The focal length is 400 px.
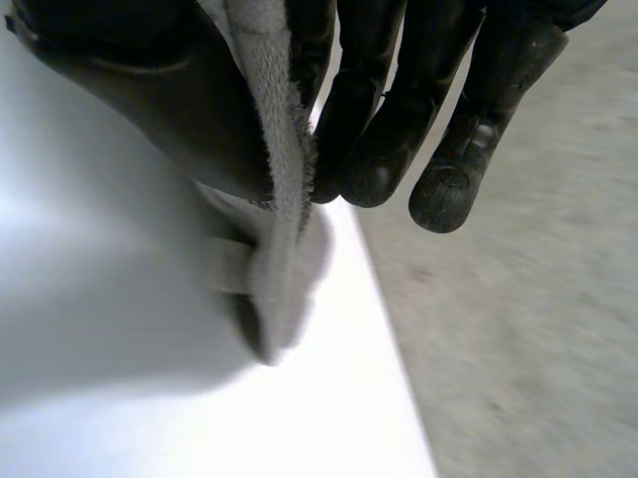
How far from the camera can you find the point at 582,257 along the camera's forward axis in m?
0.50

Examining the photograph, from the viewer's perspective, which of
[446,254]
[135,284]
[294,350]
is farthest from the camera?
[446,254]

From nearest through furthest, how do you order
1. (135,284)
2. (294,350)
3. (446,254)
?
(135,284) → (294,350) → (446,254)

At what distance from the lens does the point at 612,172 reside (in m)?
0.49

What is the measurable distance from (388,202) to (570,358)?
1.044ft

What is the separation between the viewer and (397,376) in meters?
0.57

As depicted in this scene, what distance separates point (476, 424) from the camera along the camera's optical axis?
54.0cm

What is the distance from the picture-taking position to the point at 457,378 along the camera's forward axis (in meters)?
0.56

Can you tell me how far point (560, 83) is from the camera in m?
0.53

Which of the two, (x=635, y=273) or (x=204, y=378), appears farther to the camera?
(x=635, y=273)

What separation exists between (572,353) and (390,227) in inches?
11.36

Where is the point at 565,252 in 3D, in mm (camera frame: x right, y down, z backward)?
(315, 17, -508)

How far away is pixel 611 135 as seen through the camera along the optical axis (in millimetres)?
495

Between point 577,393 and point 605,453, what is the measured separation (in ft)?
0.22

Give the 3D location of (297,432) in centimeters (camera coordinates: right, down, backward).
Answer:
(-2.1, 19.3, -39.9)

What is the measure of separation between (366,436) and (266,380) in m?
0.16

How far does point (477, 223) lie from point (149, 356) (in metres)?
0.45

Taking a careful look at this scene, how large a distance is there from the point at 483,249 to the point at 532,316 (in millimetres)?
106

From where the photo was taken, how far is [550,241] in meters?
0.52

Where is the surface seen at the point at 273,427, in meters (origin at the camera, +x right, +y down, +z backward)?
(-0.043, 0.181, -0.381)

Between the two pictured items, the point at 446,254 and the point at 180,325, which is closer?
the point at 180,325

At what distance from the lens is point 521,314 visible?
0.53 m
